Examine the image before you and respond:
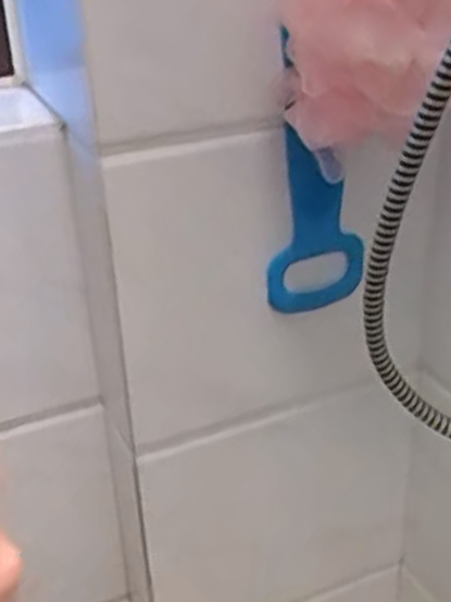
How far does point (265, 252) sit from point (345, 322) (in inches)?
6.26

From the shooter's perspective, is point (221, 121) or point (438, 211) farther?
point (438, 211)

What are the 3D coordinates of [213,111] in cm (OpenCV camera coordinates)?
(-0.9, -15.0, 66.4)

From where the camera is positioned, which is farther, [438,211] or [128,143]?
[438,211]

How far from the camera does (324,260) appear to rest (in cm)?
78.4

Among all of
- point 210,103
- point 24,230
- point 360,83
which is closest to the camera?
point 360,83

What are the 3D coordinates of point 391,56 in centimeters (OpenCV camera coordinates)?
(11.8, -17.3, 59.3)

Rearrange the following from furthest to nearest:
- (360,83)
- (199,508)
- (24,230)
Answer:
(199,508) > (24,230) > (360,83)

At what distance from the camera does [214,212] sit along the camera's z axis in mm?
729

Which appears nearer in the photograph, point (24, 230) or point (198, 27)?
point (198, 27)

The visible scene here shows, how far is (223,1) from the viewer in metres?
0.606

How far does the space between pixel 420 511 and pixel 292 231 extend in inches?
17.16

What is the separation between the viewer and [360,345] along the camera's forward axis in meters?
0.898

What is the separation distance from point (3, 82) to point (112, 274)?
0.267 meters

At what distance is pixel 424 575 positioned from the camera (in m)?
1.021

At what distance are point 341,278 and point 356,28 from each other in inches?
11.21

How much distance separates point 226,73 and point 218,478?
493 mm

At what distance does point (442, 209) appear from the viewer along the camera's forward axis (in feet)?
2.760

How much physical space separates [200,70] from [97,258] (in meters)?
0.189

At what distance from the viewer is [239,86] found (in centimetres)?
65.8

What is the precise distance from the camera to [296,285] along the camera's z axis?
0.799 metres

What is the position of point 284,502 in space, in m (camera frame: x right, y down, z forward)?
(0.069, 0.238, 0.971)

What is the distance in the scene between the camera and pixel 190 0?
1.973 ft
